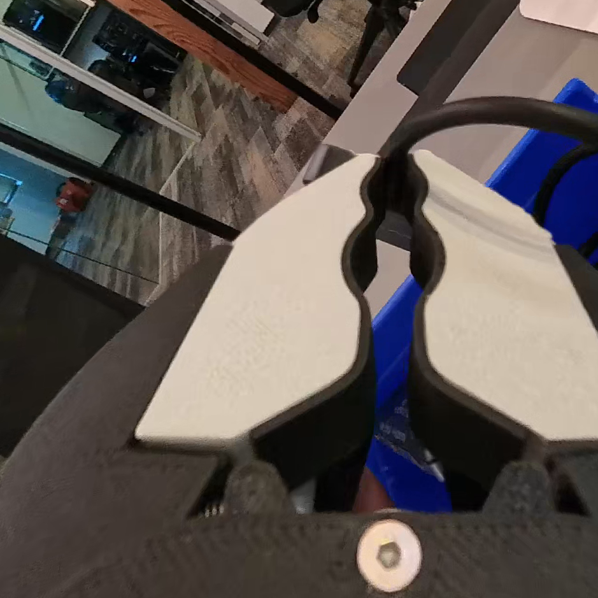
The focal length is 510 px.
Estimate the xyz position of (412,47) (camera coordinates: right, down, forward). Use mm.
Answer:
(135, -293, 541)

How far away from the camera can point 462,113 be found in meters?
0.091

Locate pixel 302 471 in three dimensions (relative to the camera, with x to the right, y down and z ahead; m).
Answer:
(0.002, 0.023, 0.078)

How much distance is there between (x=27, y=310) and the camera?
1.078 meters

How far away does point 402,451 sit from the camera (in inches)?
10.67

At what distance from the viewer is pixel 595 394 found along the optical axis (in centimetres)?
6.5

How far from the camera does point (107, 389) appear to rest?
79mm

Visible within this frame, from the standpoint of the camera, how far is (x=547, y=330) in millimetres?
74

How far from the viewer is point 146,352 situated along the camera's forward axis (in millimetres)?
82

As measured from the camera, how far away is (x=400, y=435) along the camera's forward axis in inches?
10.51

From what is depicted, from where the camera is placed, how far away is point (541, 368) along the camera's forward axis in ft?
0.228
